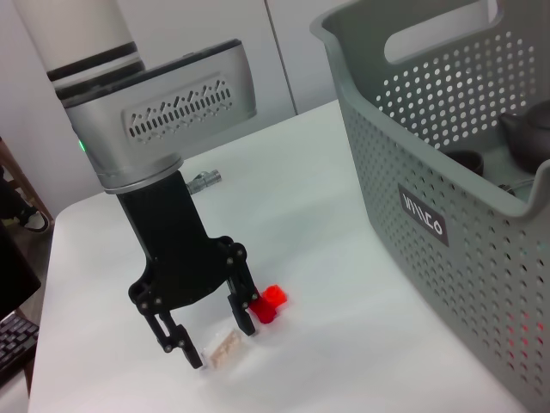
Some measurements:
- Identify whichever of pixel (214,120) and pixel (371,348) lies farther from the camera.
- Pixel (371,348).
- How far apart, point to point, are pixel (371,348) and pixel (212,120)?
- 19.9 cm.
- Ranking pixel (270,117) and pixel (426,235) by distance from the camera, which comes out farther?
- Pixel (270,117).
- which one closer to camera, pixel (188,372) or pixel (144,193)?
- Pixel (144,193).
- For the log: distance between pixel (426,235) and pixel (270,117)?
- 49.7 cm.
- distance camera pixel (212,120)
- 31.0 cm.
